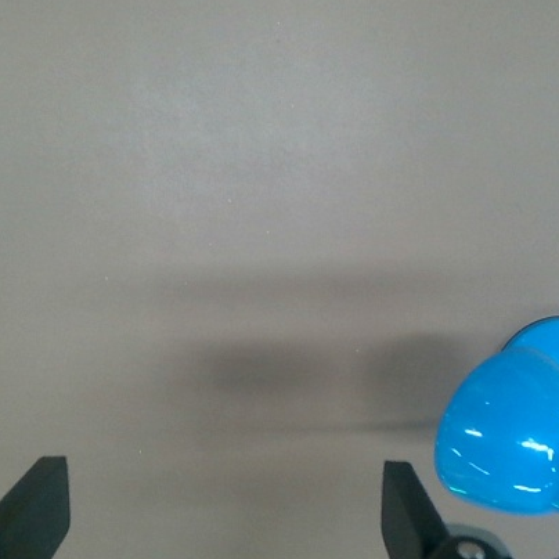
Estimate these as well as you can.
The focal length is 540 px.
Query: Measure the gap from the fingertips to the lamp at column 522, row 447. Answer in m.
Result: Estimated at 0.234 metres.
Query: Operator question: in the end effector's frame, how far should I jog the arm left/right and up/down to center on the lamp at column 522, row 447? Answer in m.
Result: Shift 0.168 metres right and 0.062 metres down.
